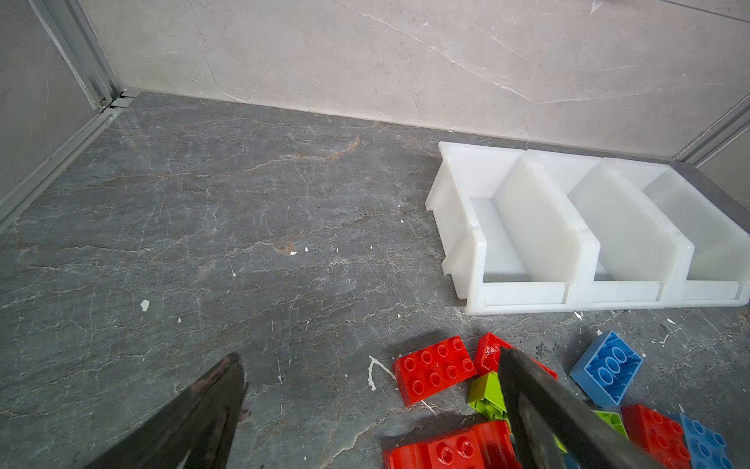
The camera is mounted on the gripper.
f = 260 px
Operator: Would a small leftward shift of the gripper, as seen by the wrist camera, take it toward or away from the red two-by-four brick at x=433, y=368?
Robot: away from
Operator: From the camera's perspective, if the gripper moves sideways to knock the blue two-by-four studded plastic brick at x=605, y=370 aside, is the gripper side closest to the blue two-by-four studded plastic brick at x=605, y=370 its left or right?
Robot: right
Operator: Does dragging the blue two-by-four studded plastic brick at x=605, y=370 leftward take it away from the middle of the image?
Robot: no
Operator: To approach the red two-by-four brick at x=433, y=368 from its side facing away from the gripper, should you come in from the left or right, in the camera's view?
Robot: right
